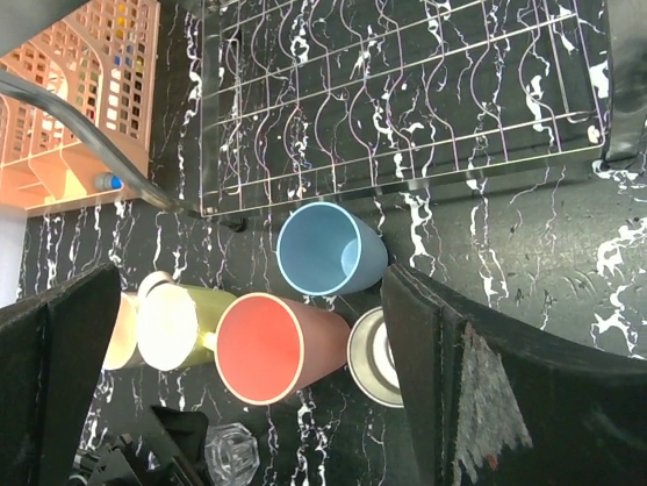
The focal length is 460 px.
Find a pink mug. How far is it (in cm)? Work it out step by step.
Location: (279, 344)
Edge pixels: (216, 337), (335, 369)
Apparent span = sqrt((335 - 216)**2 + (369 - 337)**2) = 123 px
Physical span ~ 11.0 cm
Distance = focal length * physical span / apparent span = 460 * 11.0 / 123 = 41.1 cm
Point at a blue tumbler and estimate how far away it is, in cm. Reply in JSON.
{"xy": [330, 254], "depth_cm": 44.5}
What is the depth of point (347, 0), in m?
0.533
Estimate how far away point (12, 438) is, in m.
0.085
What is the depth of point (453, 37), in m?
0.456
